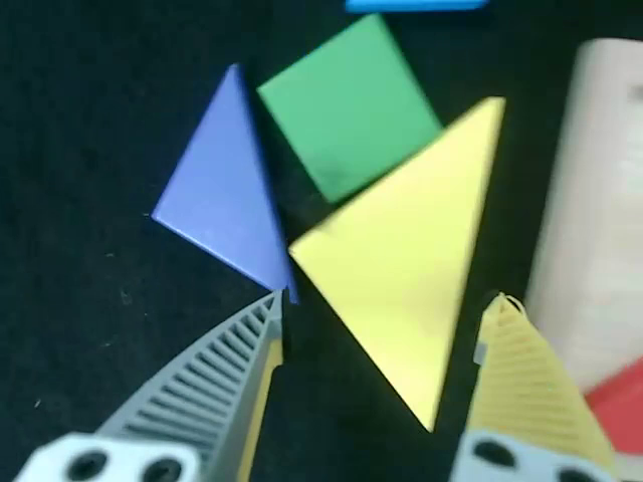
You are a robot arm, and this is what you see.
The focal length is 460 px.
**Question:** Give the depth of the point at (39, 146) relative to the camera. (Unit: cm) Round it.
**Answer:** Roughly 13cm.

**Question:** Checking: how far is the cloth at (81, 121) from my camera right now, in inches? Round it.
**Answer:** Roughly 5in.

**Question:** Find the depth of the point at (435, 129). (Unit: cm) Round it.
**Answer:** Roughly 12cm.

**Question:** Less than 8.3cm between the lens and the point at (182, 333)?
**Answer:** No.

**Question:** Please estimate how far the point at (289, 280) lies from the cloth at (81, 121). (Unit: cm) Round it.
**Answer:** Roughly 7cm.

